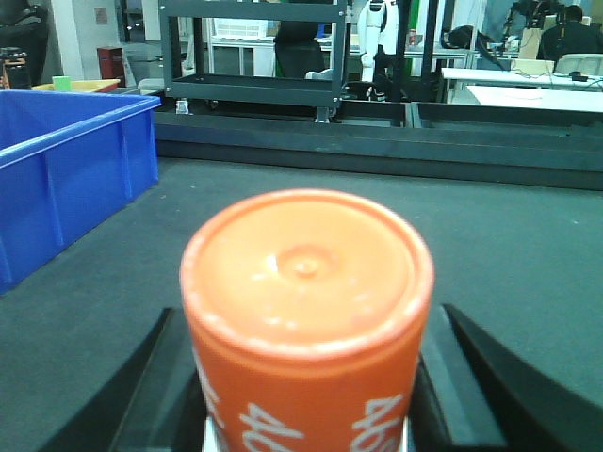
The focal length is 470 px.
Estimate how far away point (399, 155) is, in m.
1.008
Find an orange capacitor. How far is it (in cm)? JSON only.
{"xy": [307, 293], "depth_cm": 8.5}
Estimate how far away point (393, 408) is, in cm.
9.0
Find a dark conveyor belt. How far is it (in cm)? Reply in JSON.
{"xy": [529, 274], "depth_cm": 65.4}
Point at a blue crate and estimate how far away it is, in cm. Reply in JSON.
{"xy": [66, 179], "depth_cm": 66.8}
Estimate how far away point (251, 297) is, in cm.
8.4
